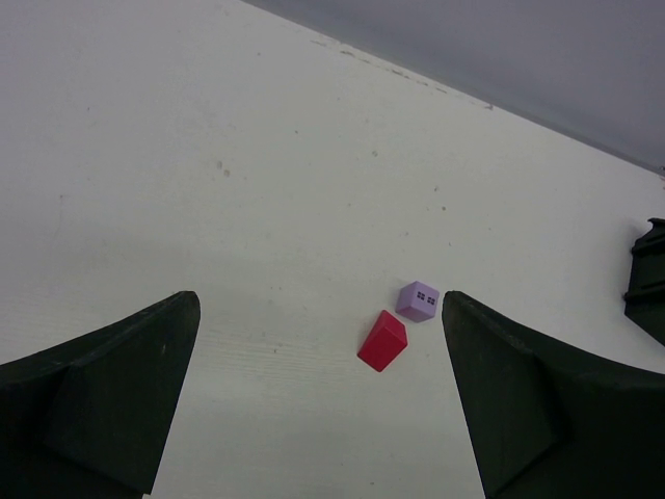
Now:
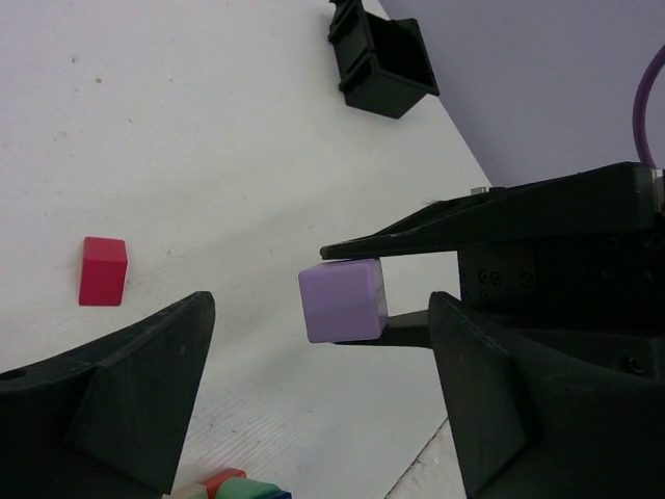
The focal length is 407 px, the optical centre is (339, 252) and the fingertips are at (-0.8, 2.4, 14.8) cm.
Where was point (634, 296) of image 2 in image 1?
out of view
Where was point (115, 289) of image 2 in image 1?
[385, 359]
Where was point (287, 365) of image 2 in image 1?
out of view
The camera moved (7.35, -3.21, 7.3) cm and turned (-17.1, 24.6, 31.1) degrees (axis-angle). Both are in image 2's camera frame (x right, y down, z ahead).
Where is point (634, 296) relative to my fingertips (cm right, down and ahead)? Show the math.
Same point in image 1: out of view, so can't triangulate
Estimated depth ≈ 14.3 cm
Right of the camera = (x − centre x) × depth / focal length = (634 − 339) × 14.3 / 407 = 10.4 cm
Down from the camera = (y − centre y) × depth / focal length = (296 − 252) × 14.3 / 407 = 1.5 cm
Offset = (right, down, depth) − fingertips = (10.4, 1.5, 14.3) − (-0.8, 2.4, 14.8) = (11.2, -0.9, -0.5) cm
Between the fingers? no
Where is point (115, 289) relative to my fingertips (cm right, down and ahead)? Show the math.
Same point in image 1: (385, 359)
Lens distortion: small
With the camera's turn undone = (385, 359) rotated by (17.1, -24.6, -31.1) degrees = (231, 249)
Parallax in x = 231 − 115 = 116 px
Pixels from centre = 231 − 339 = -108 px
Depth = (focal length × move right − pixels from centre × move ahead) / parallax = (407 × 7.35 − (-108) × 7.3) / 116 = (2991.45 − (-788.4)) / 116 = 3779.85 / 116 = 32.6 cm
Right of the camera ≈ -18.1 cm
Down from the camera ≈ 3.0 cm
Offset = (right, down, depth) − fingertips = (-18.1, 3.0, 32.6) − (-0.8, 2.4, 14.8) = (-17.3, 0.6, 17.8) cm
Between the fingers? no
